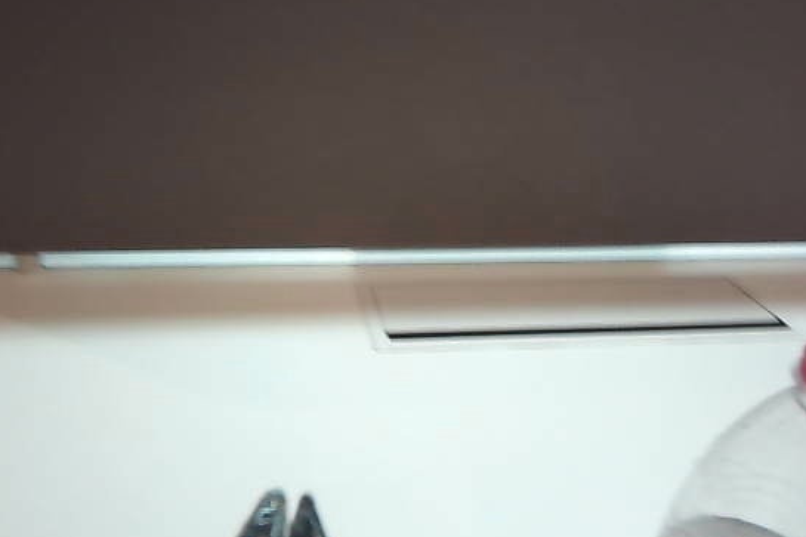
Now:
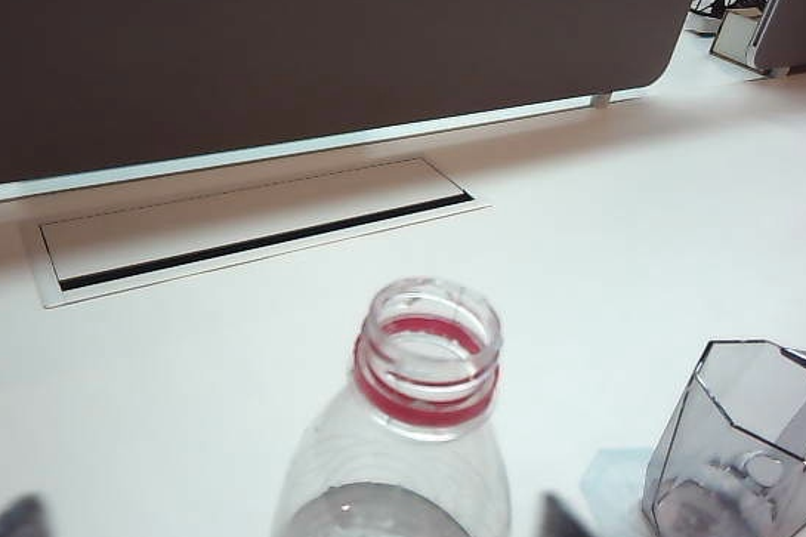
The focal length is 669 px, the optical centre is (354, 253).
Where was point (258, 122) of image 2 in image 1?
[564, 224]
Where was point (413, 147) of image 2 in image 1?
[716, 268]
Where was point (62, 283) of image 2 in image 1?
[390, 335]
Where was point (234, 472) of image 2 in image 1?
[548, 527]
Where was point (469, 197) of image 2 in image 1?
[785, 326]
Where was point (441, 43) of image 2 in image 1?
[762, 169]
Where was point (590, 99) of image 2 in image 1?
out of view
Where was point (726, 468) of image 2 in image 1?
out of view
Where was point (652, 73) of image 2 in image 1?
out of view
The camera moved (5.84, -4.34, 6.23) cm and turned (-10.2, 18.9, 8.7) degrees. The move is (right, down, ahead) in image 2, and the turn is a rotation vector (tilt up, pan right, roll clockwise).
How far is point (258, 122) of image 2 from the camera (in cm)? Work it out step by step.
In image 1: (564, 224)
Lens distortion: small
Without the rotation = (564, 224) rotated by (10.2, -18.9, -8.7) degrees = (324, 91)
Shift in x = 324 - 258 = 66 px
Pixels from centre = 324 - 354 = -30 px
Depth = (focal length * move right - pixels from centre * move ahead) / shift = (669 * 5.84 - (-30) * 6.23) / 66 = (3906.96 - (-186.9)) / 66 = 4093.86 / 66 = 62.0 cm
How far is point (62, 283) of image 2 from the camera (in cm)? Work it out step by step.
In image 1: (390, 335)
Lens distortion: small
Without the rotation = (390, 335) rotated by (10.2, -18.9, -8.7) degrees = (168, 226)
Shift in x = 168 - 62 = 106 px
Pixels from centre = 168 - 354 = -186 px
Depth = (focal length * move right - pixels from centre * move ahead) / shift = (669 * 5.84 - (-186) * 6.23) / 106 = (3906.96 - (-1158.78)) / 106 = 5065.74 / 106 = 47.8 cm
